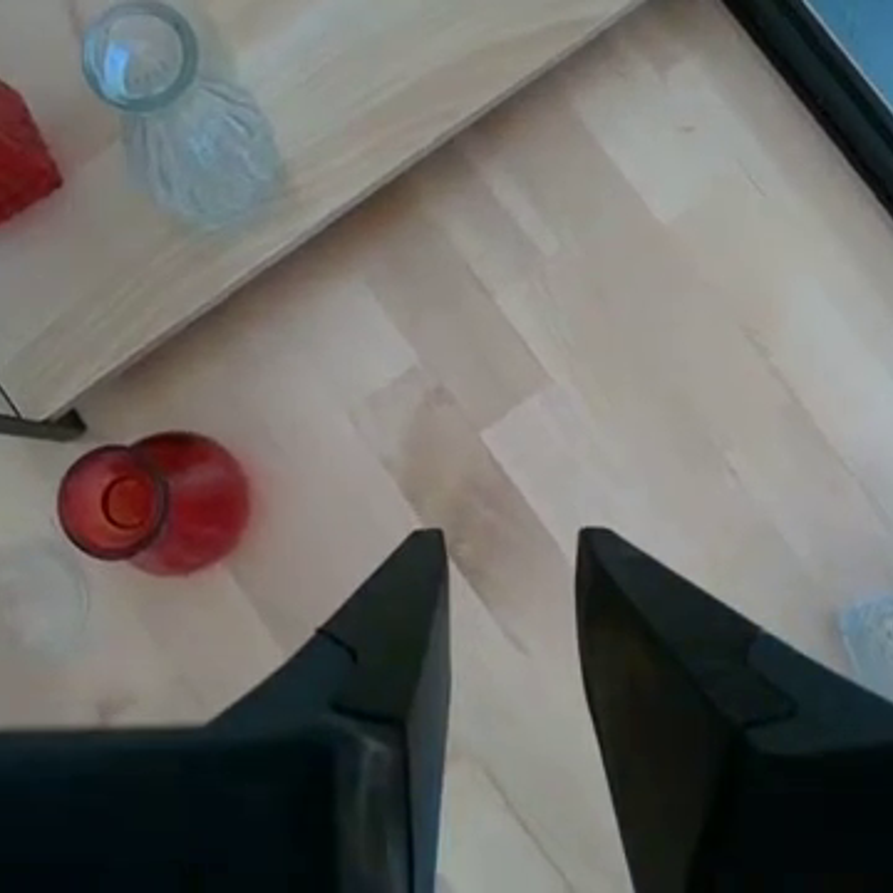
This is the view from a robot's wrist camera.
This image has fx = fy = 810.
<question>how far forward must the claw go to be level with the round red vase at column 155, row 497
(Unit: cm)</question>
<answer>18.2 cm</answer>
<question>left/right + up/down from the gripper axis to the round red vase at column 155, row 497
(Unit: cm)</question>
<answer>11.3 cm to the left, 6.9 cm down</answer>
